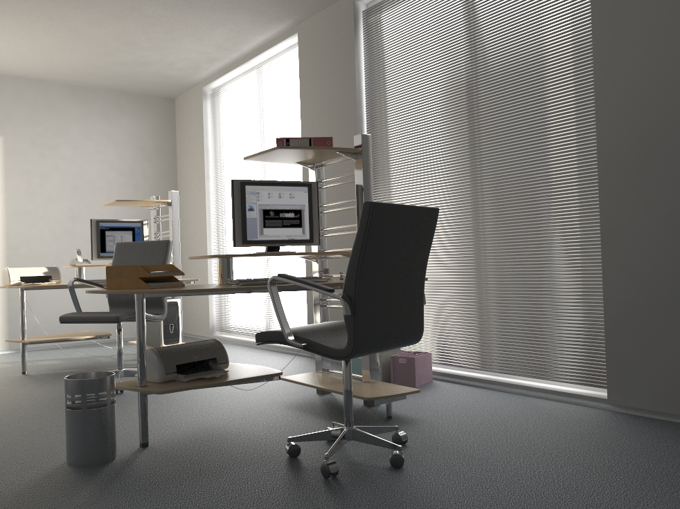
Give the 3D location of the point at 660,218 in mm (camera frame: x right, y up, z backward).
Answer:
(1581, 176, -3043)

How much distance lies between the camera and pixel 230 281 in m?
2.99

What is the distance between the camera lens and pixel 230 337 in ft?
22.1

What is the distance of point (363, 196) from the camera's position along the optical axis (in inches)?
138

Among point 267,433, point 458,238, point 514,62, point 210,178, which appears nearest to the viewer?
point 267,433

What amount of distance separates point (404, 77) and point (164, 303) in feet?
7.99

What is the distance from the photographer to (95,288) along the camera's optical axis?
7.09 meters

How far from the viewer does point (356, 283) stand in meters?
2.29

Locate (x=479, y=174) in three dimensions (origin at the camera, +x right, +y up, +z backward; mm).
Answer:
(910, 522, -4013)

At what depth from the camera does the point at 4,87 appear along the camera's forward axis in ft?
21.6

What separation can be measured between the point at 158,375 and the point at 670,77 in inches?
112

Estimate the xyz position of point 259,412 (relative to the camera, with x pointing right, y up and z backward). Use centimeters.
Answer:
(-45, -89, -345)

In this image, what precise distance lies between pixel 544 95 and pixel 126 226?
3879 mm

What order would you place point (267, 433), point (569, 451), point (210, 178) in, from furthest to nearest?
point (210, 178), point (267, 433), point (569, 451)

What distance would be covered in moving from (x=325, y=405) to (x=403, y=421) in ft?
1.91

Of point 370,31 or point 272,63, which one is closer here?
point 370,31

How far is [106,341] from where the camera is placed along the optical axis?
280 inches

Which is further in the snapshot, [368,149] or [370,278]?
[368,149]

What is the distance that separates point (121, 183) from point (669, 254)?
6088mm

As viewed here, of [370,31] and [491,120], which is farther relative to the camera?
[370,31]

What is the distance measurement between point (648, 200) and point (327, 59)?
9.87ft

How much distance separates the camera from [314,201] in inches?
141

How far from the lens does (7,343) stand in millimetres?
6518
